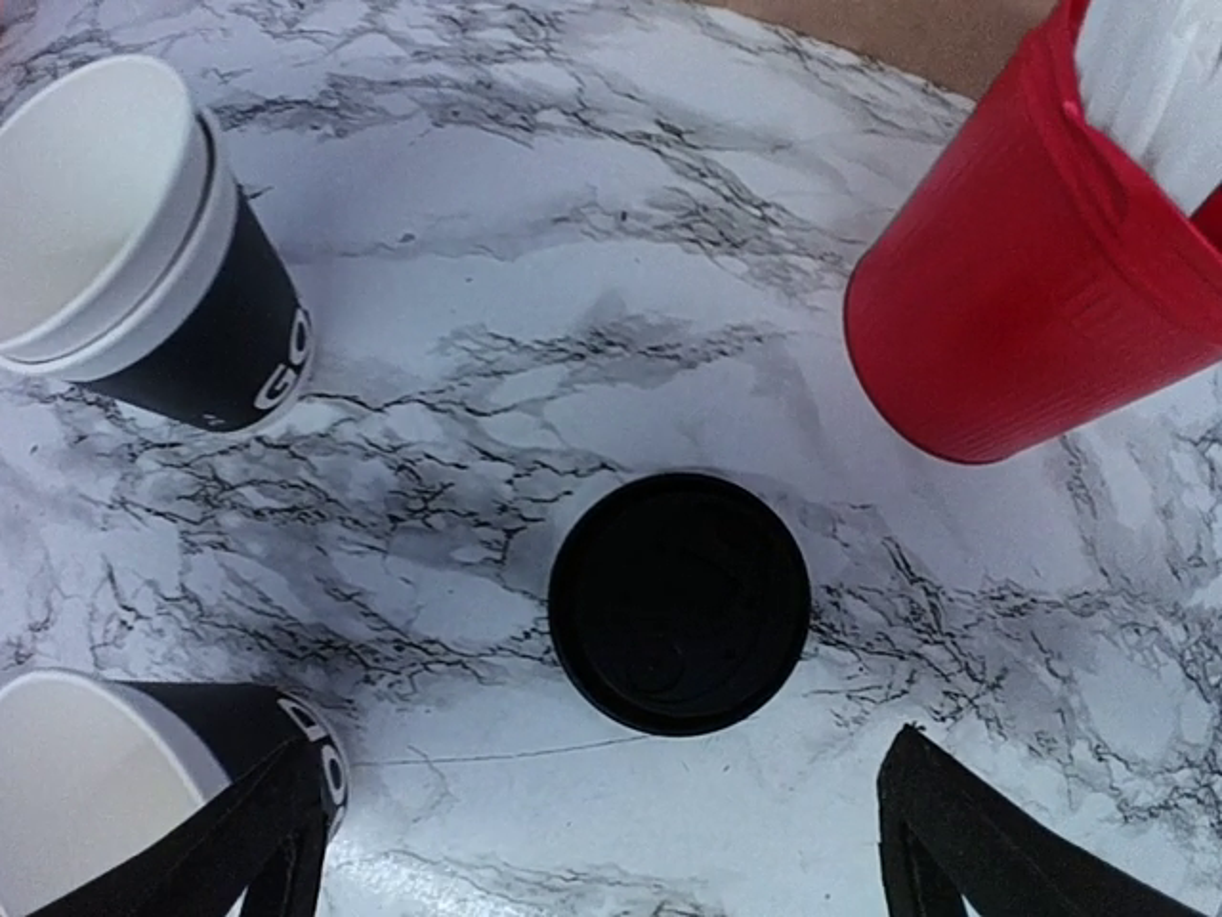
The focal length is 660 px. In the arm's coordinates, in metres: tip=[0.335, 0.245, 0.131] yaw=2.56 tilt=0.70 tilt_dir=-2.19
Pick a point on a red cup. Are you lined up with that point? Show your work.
Red cup: pixel (1037, 291)
Spot straight below the gripper: (591, 699)
Error right in the picture ≈ 0.112 m
Error up in the picture ≈ 0.097 m
Picture right, in the arm's axes = (cos(yaw), sin(yaw)) = (cos(2.56), sin(2.56)) = (-0.836, 0.549)
Picture up, in the arm's axes = (-sin(yaw), cos(yaw)) = (-0.549, -0.836)
Move = error right × picture right + error up × picture up = 0.112 × (-0.836, 0.549) + 0.097 × (-0.549, -0.836) = (-0.147, -0.020) m
Goal = tip + move = (0.335, 0.245) + (-0.147, -0.020) = (0.188, 0.225) m
Length of the move = √((-0.147)² + (-0.020)²) = 0.148 m
Lined up (within 0.02 m)? 0.148 ≥ 0.02, so no
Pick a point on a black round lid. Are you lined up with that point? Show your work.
Black round lid: pixel (680, 587)
Spot straight below the gripper: (591, 699)
Error right in the picture ≈ 0.029 m
Error up in the picture ≈ 0.034 m
Picture right, in the arm's axes = (cos(yaw), sin(yaw)) = (cos(2.56), sin(2.56)) = (-0.836, 0.549)
Picture up, in the arm's axes = (-sin(yaw), cos(yaw)) = (-0.549, -0.836)
Move = error right × picture right + error up × picture up = 0.029 × (-0.836, 0.549) + 0.034 × (-0.549, -0.836) = (-0.043, -0.013) m
Goal = tip + move = (0.335, 0.245) + (-0.043, -0.013) = (0.292, 0.232) m
Length of the move = √((-0.043)² + (-0.013)²) = 0.045 m
Lined up (within 0.02 m)? 0.045 ≥ 0.02, so no
